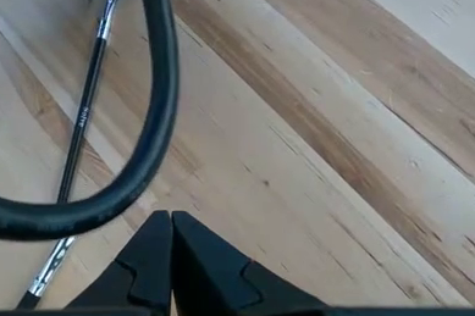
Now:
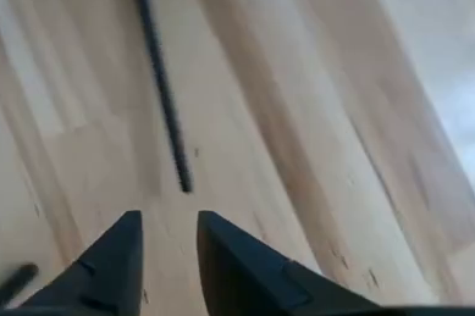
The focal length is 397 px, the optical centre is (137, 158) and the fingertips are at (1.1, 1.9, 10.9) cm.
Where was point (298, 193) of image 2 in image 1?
[370, 191]
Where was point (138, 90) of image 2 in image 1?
[202, 150]
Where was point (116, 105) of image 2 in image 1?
[189, 167]
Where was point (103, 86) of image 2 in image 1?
[174, 155]
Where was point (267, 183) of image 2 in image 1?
[336, 190]
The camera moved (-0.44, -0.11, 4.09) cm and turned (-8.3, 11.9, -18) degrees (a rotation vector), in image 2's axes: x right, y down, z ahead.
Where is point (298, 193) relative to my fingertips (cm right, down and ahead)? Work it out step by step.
In image 1: (370, 191)
Lens distortion: small
Corrected for the turn = (370, 191) rotated by (8.3, -11.9, 18) degrees = (259, 185)
Shift in x = 259 - 298 = -39 px
Pixels from centre = 259 - 137 = 122 px
Depth = (focal length * move right - pixels from centre * move ahead) / shift = (397 * (-0.44) - 122 * 4.09) / (-39) = (-174.68 - 498.98) / (-39) = -673.66 / (-39) = 17.3 cm
Right of the camera = (x - centre x) * depth / focal length = (298 - 137) * 17.3 / 397 = 7.0 cm
Down from the camera = (y - centre y) * depth / focal length = (193 - 158) * 17.3 / 397 = 1.5 cm
From the fingertips = (right, down, depth) - fingertips = (7.0, 1.5, 17.3) - (1.1, 1.9, 10.9) = (5.9, -0.4, 6.4) cm
Would closing now pinch that exact spot? no
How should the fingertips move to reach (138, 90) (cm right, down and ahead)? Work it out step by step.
In image 1: (202, 150)
Lens distortion: small
Corrected for the turn = (202, 150) rotated by (8.3, -11.9, 18) degrees = (129, 101)
Shift in y = 101 - 90 = 11 px
Pixels from centre = 101 - 158 = -57 px
Depth = (focal length * move down - pixels from centre * move ahead) / shift = (397 * (-0.11) - (-57) * 4.09) / 11 = (-43.67 - (-233.13)) / 11 = 189.46 / 11 = 17.2 cm
Right of the camera = (x - centre x) * depth / focal length = (138 - 137) * 17.2 / 397 = 0.0 cm
Down from the camera = (y - centre y) * depth / focal length = (90 - 158) * 17.2 / 397 = -2.9 cm
From the fingertips = (right, down, depth) - fingertips = (0.0, -2.9, 17.2) - (1.1, 1.9, 10.9) = (-1.1, -4.8, 6.3) cm
Would closing now pinch that exact spot? no
